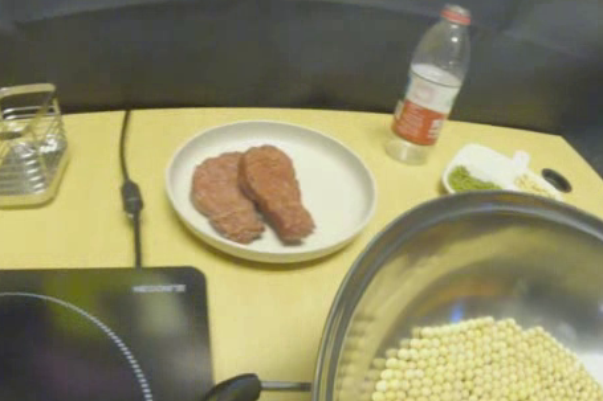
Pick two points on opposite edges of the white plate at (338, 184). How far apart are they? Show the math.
True span ~ 21.3 cm
Opposite edges: (167, 191), (375, 191)
Apparent span = 375 - 167 = 208 px
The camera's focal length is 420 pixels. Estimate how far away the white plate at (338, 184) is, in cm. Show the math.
Distance from the camera = focal length * true span / apparent span = 420 * 21.3 / 208 = 43.0 cm
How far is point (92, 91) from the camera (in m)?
0.505
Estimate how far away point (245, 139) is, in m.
0.481
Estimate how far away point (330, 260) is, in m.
0.381
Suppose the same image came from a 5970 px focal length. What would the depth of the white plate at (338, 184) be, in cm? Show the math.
Distance from the camera = focal length * true span / apparent span = 5970 * 21.3 / 208 = 611.4 cm
